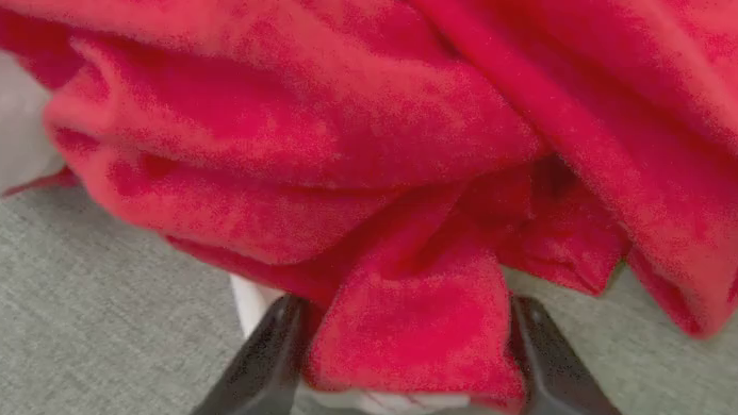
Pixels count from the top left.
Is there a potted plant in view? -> No, there isn't.
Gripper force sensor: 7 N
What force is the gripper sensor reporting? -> The gripper force sensor reports 7 N.
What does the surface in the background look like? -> It is a grey surface with a fine, fabric-like texture.
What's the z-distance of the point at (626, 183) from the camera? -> 82 mm
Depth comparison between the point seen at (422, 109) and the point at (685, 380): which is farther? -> the point at (685, 380)
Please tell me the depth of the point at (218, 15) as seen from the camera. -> 64 mm
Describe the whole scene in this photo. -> A crumpled heap of soft red fabric fills most of the view, resting on a grey, textured surface. Two dark gripper fingers reach in from the bottom edge on either side of a fold of the fabric. Bits of something whitish show at the left edge and near the fingers.
